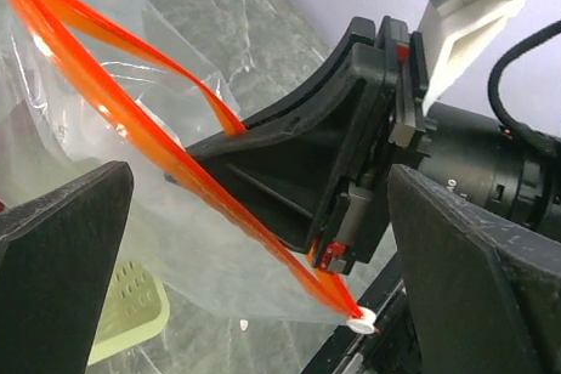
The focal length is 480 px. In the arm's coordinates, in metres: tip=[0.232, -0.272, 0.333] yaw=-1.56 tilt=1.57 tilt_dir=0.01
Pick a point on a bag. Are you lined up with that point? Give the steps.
Bag: pixel (41, 90)
Where the gripper would land if lowered straight down: (54, 372)
Gap right in the image: about -0.075 m
Gap up in the image: about 0.040 m
Image right, in the arm's axes = (cos(yaw), sin(yaw)) = (cos(-1.56), sin(-1.56)) = (0.011, -1.000)
Image up, in the arm's axes = (-sin(yaw), cos(yaw)) = (1.000, 0.011)
Move = gap right * image right + gap up * image up = -0.075 * (0.011, -1.000) + 0.040 * (1.000, 0.011) = (0.039, 0.075) m
New position = tip + move = (0.232, -0.272) + (0.039, 0.075) = (0.271, -0.197) m
Distance to move = sqrt(0.039^2 + 0.075^2) = 0.085 m
Lined up (within 0.02 m)? 0.085 >= 0.02, so no
